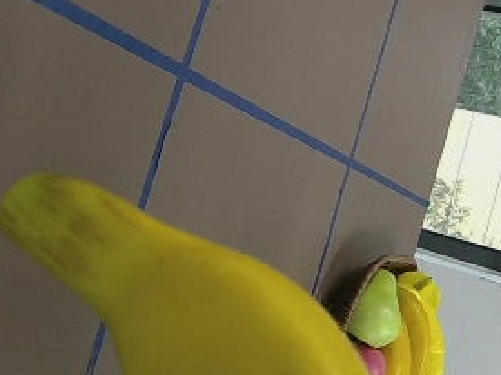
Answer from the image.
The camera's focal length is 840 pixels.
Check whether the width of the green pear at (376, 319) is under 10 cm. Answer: yes
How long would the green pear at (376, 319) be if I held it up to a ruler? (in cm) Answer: 7.8 cm
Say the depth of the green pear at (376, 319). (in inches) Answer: 37.3 in
